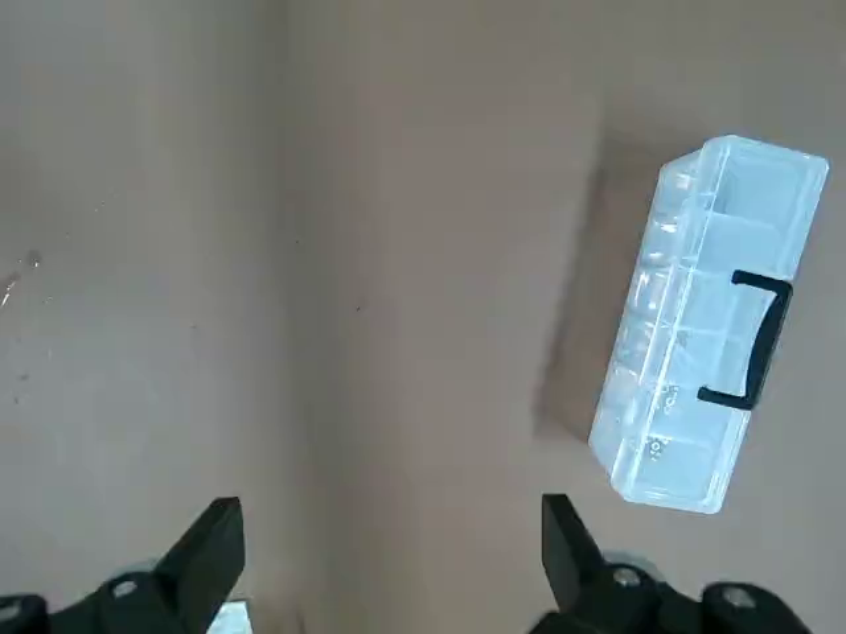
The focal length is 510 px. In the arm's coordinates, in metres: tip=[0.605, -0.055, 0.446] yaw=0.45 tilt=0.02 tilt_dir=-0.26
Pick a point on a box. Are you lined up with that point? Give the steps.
Box: at (701, 396)
Going straight down, the gripper lands at: (412, 316)
Error right in the picture: about 0.284 m
Error up in the picture: about -0.068 m
Picture right, in the arm's axes = (cos(yaw), sin(yaw)) = (cos(0.45), sin(0.45)) = (0.900, 0.435)
Picture up, in the arm's axes = (-sin(yaw), cos(yaw)) = (-0.435, 0.900)
Move = error right * picture right + error up * picture up = 0.284 * (0.900, 0.435) + (-0.068) * (-0.435, 0.900) = (0.285, 0.062) m
Goal = tip + move = (0.605, -0.055) + (0.285, 0.062) = (0.890, 0.007) m
Length of the move = sqrt(0.285^2 + 0.062^2) = 0.292 m
Lined up (within 0.02 m)? 0.292 >= 0.02, so no
